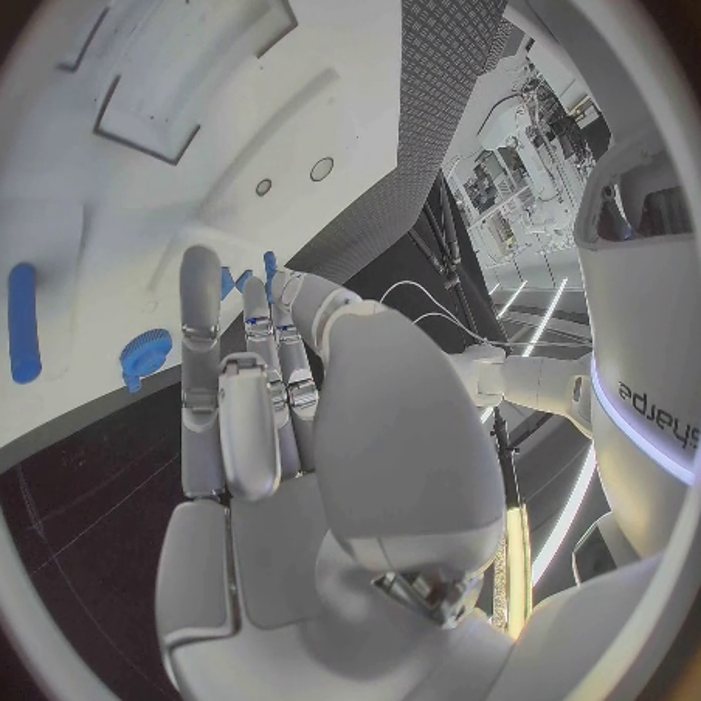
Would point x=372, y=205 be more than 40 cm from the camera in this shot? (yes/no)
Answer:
No
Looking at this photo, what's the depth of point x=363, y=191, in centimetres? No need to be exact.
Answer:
22 cm
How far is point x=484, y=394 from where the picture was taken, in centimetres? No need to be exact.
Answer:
41 cm
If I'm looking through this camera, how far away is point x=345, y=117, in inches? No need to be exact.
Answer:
4 in
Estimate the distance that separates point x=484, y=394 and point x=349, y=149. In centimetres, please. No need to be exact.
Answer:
45 cm
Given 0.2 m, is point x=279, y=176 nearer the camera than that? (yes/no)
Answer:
Yes
